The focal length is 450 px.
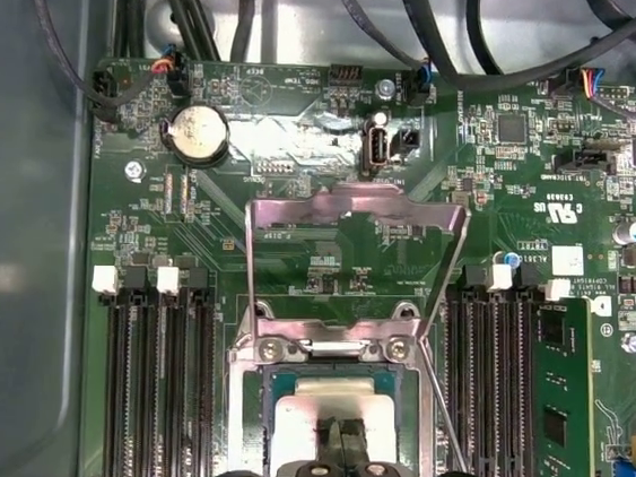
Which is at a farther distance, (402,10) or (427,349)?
(402,10)

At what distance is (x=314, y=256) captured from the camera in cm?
16.9

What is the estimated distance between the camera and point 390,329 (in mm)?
165

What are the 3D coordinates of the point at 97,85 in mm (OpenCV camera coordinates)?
(-79, -55, 160)

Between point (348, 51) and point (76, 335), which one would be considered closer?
point (76, 335)

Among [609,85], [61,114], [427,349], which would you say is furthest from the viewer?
[609,85]

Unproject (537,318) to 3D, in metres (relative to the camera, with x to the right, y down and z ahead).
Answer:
(0.082, 0.030, 0.167)

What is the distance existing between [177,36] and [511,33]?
0.472 ft

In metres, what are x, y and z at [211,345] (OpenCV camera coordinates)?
(-0.038, 0.039, 0.160)

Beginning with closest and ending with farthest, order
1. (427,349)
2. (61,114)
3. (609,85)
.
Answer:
1. (61,114)
2. (427,349)
3. (609,85)

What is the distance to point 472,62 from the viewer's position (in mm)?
196

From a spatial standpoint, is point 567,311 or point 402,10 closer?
point 567,311

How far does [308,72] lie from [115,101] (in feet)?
0.236

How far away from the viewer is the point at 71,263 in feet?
0.506

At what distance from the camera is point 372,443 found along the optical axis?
0.157 m

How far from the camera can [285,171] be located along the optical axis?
171mm

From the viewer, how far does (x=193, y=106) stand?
0.165 meters

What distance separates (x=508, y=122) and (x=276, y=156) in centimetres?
9.4

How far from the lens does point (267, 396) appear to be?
15.9cm

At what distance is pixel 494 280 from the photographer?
15.6 centimetres

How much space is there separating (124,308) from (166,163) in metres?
0.055

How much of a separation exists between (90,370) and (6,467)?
0.138ft

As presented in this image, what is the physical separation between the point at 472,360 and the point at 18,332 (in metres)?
0.150
